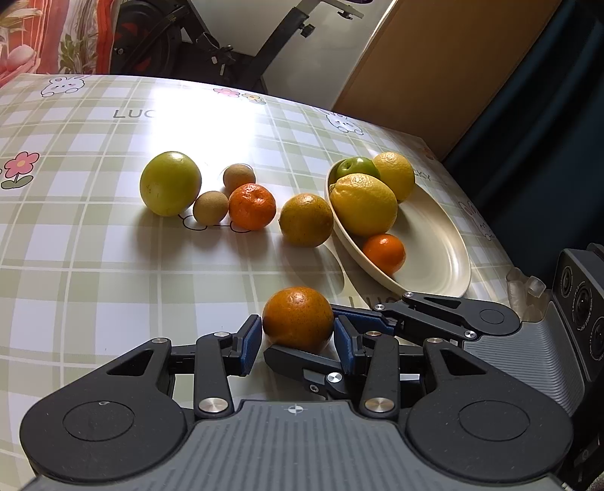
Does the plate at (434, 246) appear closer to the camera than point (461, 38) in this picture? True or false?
True
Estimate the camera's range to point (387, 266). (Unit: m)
Point (387, 266) sits about 0.228 m away.
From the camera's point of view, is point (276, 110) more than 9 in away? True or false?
True
